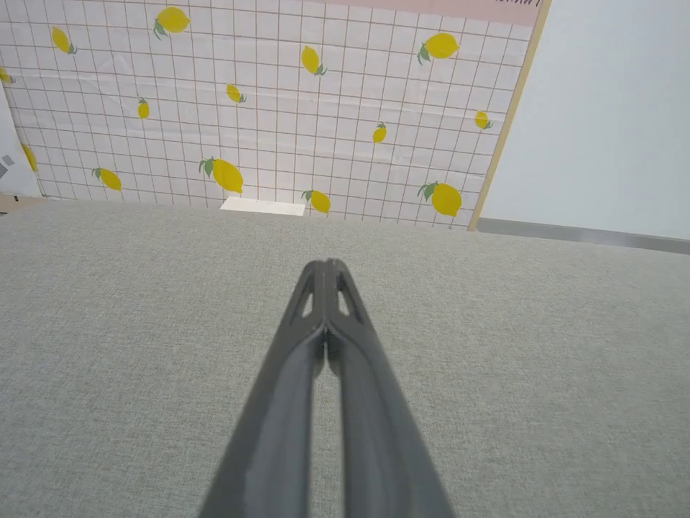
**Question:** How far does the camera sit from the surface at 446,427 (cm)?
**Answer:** approx. 22.0 centimetres

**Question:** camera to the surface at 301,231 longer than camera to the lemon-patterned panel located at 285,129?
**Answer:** no

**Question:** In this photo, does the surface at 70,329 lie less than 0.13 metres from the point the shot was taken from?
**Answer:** no

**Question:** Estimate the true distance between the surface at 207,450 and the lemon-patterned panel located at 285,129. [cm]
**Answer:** approx. 73.6 centimetres

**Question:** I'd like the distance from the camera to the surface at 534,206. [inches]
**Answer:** approx. 43.1 inches

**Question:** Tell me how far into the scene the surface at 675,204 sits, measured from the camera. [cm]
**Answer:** approx. 109.1 centimetres

